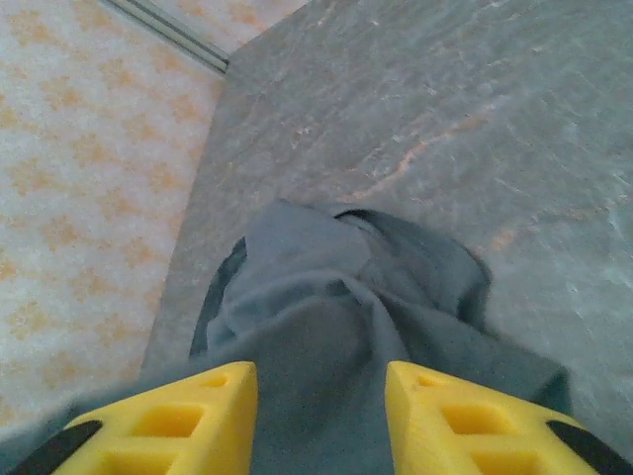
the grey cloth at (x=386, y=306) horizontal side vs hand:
right
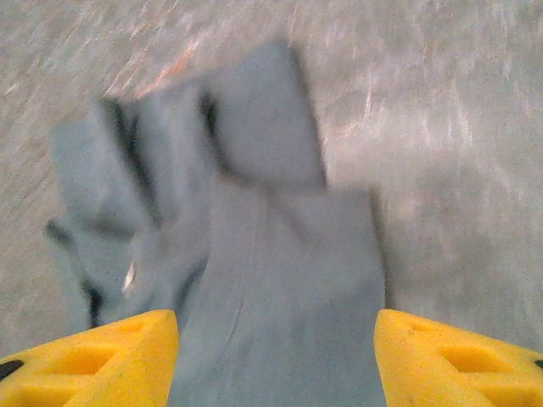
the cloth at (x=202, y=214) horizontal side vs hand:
left
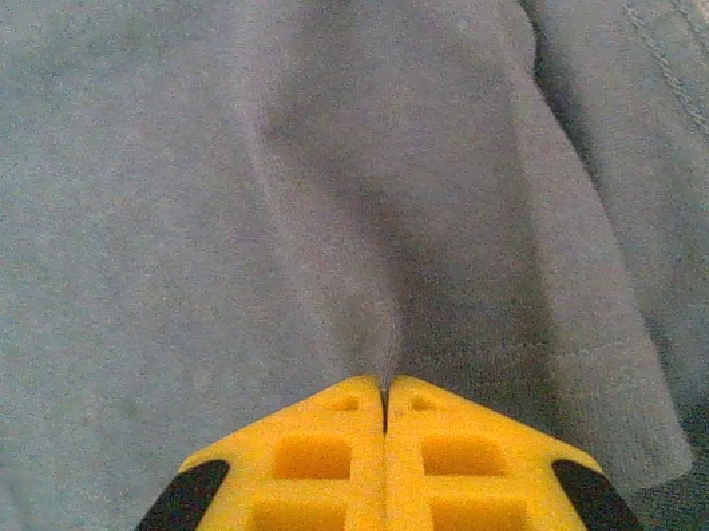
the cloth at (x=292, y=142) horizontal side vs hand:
left
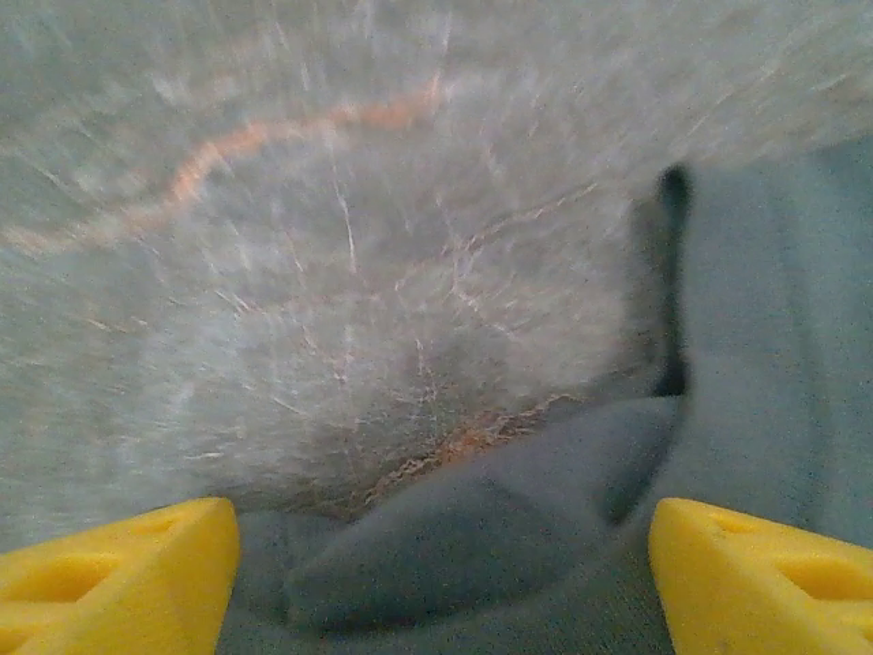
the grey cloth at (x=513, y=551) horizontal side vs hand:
right
